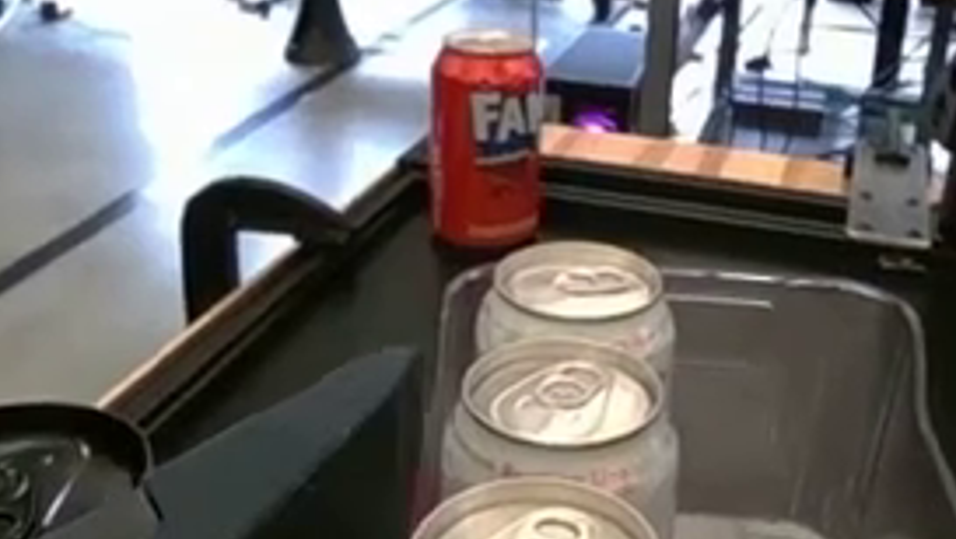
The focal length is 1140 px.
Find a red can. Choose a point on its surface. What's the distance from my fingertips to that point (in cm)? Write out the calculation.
Where the fingertips would meet: at (719, 412), depth ≈ 11.0 cm
Red can: at (488, 61), depth ≈ 64.9 cm
Forward = object depth - fingertip depth = 64.9 - 11.0 = 53.9 cm
Right of the fingertips ≈ -8.2 cm
Down from the fingertips ≈ -10.6 cm
Straight-line distance = √(forward² + right² + down²) = √(53.9² + (-8.2)² + (-10.6)²) = 55.5 cm
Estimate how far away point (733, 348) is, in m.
0.442
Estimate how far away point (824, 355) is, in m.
0.443
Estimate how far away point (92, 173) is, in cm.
287.7
